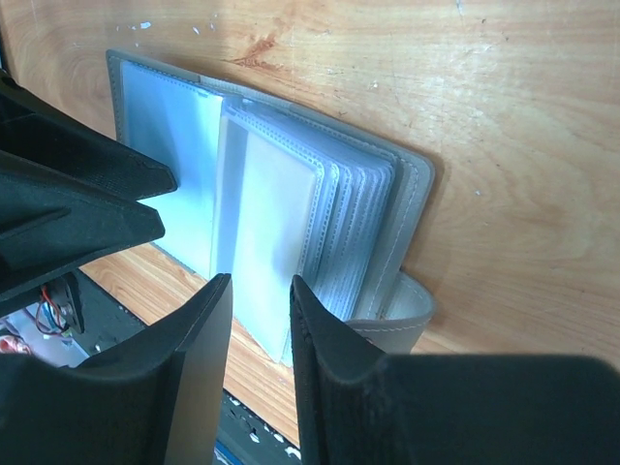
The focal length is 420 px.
Along the viewing direction, how far away is the surface at (574, 216)? (in centimeters) A rough figure will do.
It's about 11 centimeters away.
Let me know the depth of the surface at (141, 307). (in centimeters) A rough figure will do.
31 centimeters or so.
Where along the depth axis is the surface at (283, 387), counting from the camera? (in centimeters) A rough figure will do.
22 centimeters.
Estimate the distance from the camera to the surface at (277, 425). (in centimeters) A rough figure will do.
24 centimeters.
Checking: how far is the surface at (611, 348) from my camera right now? (in centimeters) A rough figure will do.
Around 12 centimeters.
